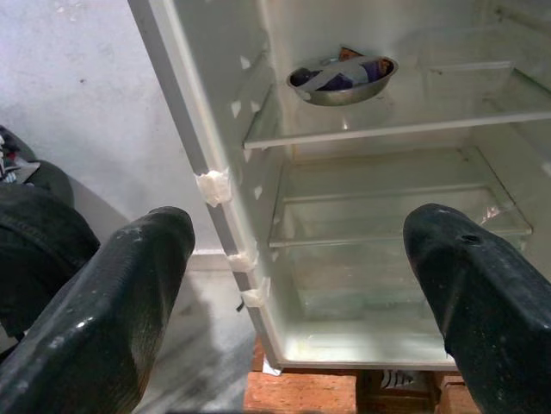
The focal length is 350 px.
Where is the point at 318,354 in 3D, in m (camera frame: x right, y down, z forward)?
(0.075, 0.278, 0.650)

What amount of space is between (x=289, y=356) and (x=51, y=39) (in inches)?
32.34

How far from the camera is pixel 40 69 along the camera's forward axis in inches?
31.28

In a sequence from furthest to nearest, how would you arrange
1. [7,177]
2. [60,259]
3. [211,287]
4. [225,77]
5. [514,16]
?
[211,287], [7,177], [60,259], [514,16], [225,77]

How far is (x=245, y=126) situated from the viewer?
0.472m

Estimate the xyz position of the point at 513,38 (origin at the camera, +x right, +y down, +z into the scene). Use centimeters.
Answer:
(32.5, -23.1, 48.4)

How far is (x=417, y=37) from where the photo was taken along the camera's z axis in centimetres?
57.3

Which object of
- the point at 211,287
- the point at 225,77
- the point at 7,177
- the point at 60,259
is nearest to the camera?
the point at 225,77

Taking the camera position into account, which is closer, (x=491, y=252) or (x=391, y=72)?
(x=491, y=252)

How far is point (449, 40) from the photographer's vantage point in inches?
22.32

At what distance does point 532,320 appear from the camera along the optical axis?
5.5 cm

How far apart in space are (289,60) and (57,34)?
51.4 centimetres

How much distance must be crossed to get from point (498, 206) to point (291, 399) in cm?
49.0

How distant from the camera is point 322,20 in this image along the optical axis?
578mm

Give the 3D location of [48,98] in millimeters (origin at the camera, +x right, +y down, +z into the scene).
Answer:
(-553, -256, 838)

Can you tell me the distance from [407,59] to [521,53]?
16.3 cm

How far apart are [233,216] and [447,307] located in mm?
357

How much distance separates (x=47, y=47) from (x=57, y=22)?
6.7 centimetres

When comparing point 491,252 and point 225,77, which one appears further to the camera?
point 225,77

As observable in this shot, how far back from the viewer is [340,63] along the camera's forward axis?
53.2cm

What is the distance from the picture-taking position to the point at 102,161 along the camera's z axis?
934mm

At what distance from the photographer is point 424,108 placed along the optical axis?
483 mm

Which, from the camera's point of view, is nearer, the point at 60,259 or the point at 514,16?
the point at 514,16
